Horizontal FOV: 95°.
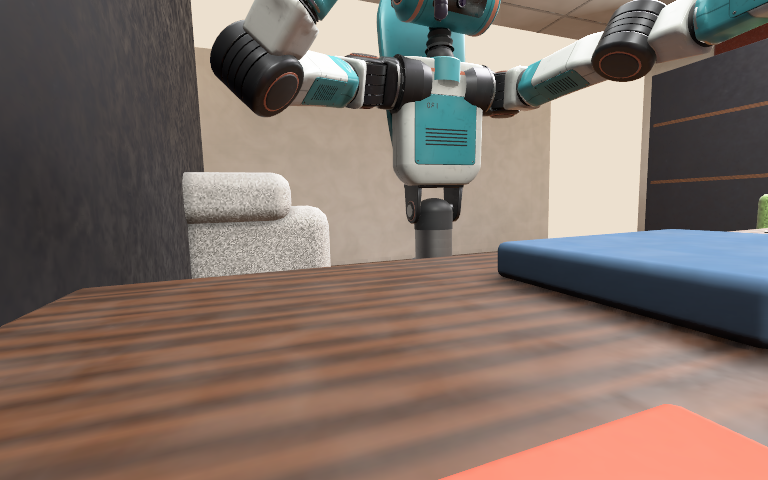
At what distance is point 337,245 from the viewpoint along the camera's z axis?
216.32 inches

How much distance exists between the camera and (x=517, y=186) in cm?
660.2

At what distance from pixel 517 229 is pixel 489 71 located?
246.41 inches

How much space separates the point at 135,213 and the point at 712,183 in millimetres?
3514

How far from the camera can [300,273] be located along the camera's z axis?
15.37 inches

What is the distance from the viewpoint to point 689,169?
107.65 inches

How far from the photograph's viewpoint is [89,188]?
585 millimetres

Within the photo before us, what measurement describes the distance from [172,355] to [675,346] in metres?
0.254

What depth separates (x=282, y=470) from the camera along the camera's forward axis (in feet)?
0.328

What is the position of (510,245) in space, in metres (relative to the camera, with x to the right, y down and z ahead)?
(0.117, 0.005, 0.326)

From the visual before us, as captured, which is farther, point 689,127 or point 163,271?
point 689,127

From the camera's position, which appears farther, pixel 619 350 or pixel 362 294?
pixel 362 294

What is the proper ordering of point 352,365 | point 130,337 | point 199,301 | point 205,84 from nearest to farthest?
1. point 352,365
2. point 130,337
3. point 199,301
4. point 205,84

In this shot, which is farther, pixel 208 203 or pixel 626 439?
pixel 208 203

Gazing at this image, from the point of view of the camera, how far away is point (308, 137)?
5200mm

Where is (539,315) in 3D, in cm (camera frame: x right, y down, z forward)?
(10.0, 4.9, 22.7)

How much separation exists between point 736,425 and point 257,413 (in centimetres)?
16.1

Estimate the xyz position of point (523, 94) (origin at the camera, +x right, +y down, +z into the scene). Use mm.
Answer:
(328, -342, 827)

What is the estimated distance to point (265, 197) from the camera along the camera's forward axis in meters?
1.491

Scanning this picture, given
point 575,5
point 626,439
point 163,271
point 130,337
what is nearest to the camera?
point 626,439

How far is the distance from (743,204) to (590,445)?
341.9 centimetres

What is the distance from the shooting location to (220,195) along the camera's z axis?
1430 mm

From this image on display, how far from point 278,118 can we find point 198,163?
11.425 ft
